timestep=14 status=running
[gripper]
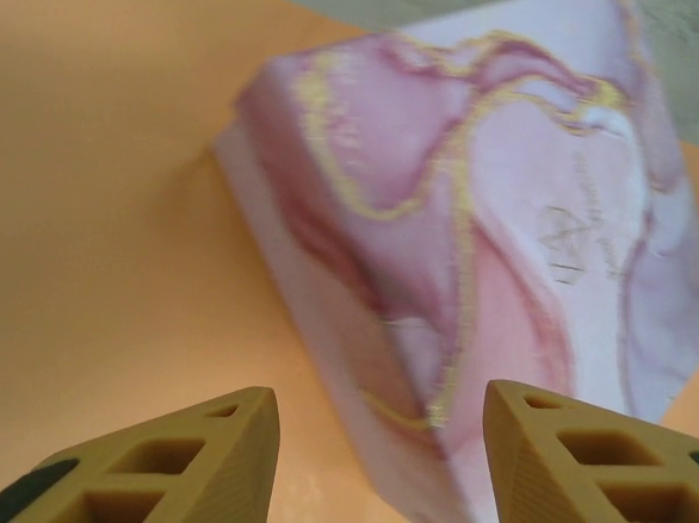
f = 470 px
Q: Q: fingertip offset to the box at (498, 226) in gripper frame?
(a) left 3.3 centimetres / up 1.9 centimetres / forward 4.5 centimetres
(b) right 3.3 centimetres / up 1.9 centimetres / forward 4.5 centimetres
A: (b) right 3.3 centimetres / up 1.9 centimetres / forward 4.5 centimetres
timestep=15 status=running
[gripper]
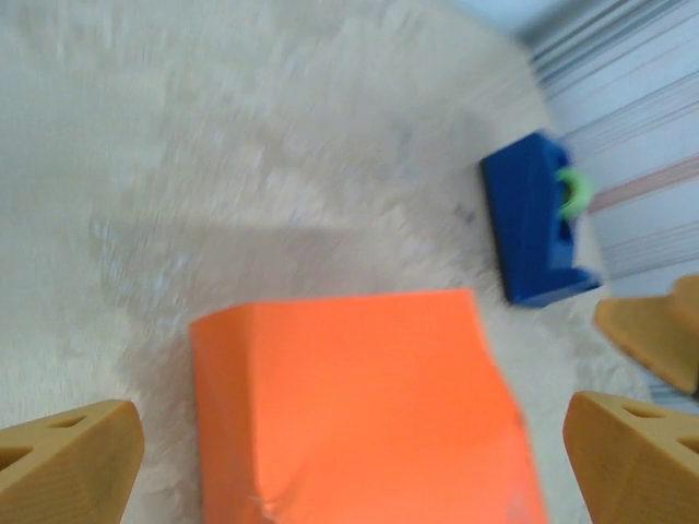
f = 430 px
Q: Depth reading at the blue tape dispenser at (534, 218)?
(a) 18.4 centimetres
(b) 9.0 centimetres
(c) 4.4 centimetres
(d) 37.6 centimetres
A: (d) 37.6 centimetres
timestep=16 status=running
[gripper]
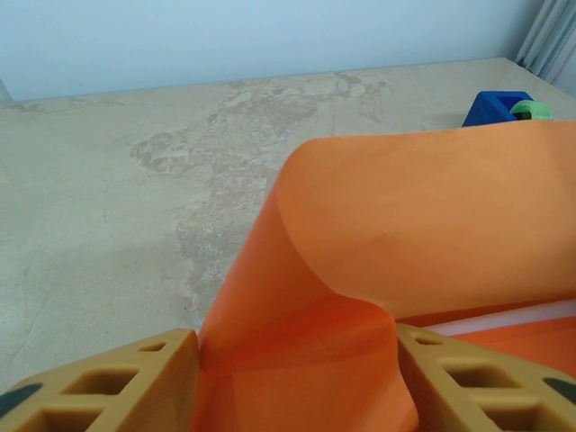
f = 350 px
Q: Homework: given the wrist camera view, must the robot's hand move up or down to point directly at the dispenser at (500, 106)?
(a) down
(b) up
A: (b) up
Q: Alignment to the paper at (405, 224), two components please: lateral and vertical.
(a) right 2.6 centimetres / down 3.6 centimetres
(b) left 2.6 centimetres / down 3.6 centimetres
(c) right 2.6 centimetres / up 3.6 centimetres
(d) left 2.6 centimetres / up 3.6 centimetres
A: (c) right 2.6 centimetres / up 3.6 centimetres
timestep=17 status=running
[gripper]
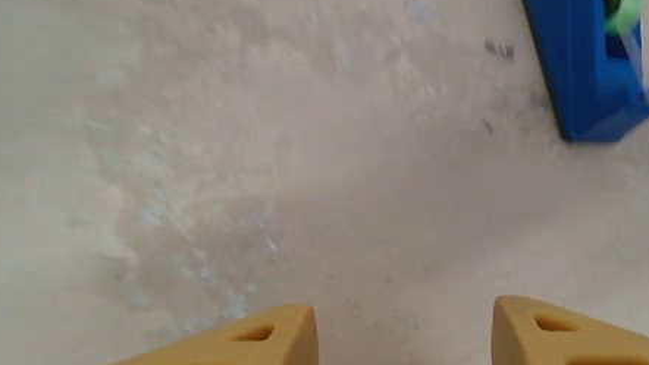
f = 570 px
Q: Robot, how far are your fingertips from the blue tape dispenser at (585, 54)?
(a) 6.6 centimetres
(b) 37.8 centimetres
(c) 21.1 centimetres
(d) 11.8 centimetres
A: (b) 37.8 centimetres
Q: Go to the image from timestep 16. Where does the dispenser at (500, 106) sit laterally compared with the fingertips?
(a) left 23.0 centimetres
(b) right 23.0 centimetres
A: (b) right 23.0 centimetres
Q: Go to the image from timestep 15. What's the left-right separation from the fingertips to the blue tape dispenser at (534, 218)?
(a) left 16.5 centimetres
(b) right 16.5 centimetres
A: (b) right 16.5 centimetres
